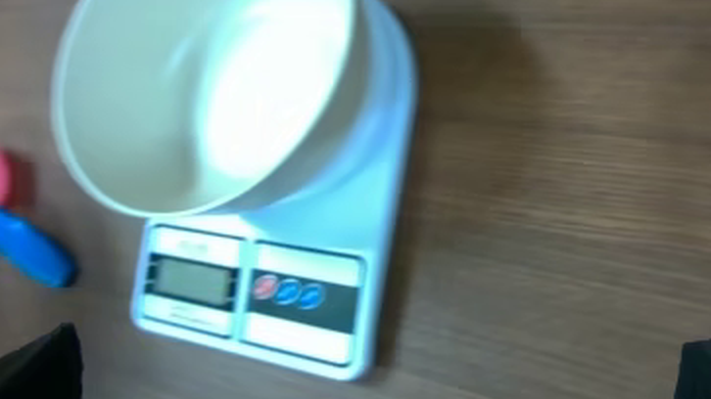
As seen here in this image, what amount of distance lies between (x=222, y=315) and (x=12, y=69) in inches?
12.05

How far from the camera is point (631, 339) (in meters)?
0.29

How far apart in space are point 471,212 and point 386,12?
122mm

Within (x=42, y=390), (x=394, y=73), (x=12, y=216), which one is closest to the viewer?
(x=42, y=390)

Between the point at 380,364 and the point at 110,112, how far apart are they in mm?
196

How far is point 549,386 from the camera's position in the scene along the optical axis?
29.9cm

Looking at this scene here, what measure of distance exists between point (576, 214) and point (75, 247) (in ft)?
1.08

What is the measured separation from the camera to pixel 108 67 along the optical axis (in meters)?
0.35

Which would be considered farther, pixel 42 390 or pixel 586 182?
pixel 586 182

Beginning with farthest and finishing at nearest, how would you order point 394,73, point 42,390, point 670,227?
point 394,73 → point 670,227 → point 42,390

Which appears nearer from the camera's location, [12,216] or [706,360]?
[706,360]

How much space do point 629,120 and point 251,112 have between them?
200 millimetres

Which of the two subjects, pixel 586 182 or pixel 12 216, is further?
pixel 12 216

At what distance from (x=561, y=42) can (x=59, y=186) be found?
1.167 feet

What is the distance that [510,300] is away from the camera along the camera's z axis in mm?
313

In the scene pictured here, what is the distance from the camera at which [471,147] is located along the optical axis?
337 mm

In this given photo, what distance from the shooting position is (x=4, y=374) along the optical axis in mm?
81

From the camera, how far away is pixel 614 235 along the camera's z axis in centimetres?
29.7

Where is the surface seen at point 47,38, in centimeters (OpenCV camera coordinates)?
(-24.4, -12.9, 50.6)

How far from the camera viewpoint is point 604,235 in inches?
11.79

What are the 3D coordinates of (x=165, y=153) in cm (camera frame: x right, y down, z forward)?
(-10.5, -2.6, 35.8)

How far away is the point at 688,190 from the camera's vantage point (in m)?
0.29

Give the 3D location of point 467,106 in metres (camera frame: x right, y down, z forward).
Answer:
(0.061, -0.051, 0.342)
